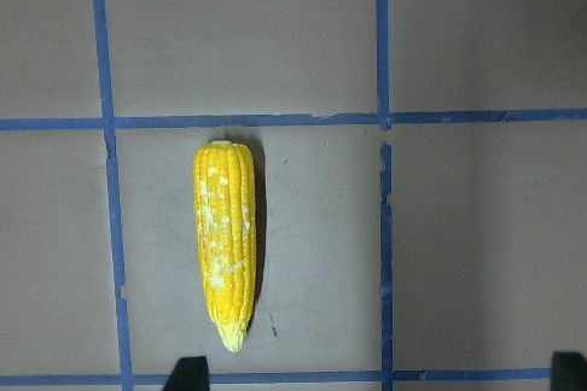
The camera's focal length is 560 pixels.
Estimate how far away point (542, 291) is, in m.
0.497
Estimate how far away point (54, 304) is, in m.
0.500
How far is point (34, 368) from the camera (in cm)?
50.9
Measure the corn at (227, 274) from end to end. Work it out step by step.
Actual size ~ 18.4 cm
Endpoints: (222, 141), (231, 349)
Apparent size = sqrt((231 - 222)**2 + (349 - 141)**2) = 208 px
